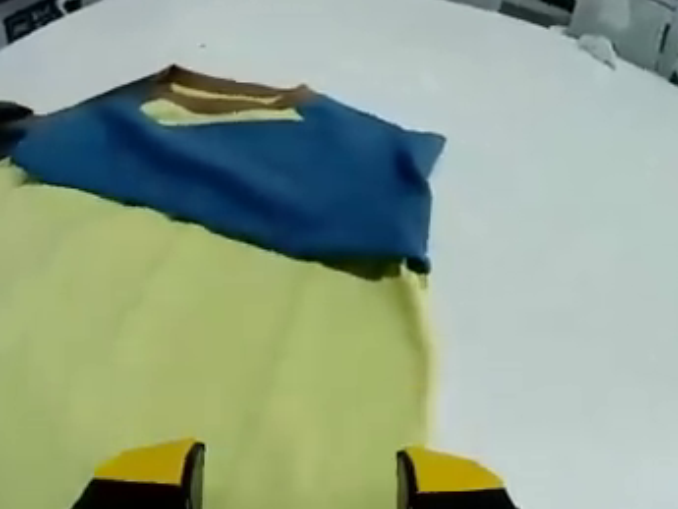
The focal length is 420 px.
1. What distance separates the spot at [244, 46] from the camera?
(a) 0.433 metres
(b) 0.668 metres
(a) 0.433 metres
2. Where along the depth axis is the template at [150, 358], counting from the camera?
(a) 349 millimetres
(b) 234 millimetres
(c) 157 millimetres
(c) 157 millimetres
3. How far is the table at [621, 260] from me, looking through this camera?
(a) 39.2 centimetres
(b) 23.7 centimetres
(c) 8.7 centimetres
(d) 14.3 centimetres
(b) 23.7 centimetres
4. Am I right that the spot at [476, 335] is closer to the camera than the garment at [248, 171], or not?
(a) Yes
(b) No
(a) Yes
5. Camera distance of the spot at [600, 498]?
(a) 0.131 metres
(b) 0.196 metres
(a) 0.131 metres
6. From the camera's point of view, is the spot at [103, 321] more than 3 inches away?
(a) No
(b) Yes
(b) Yes
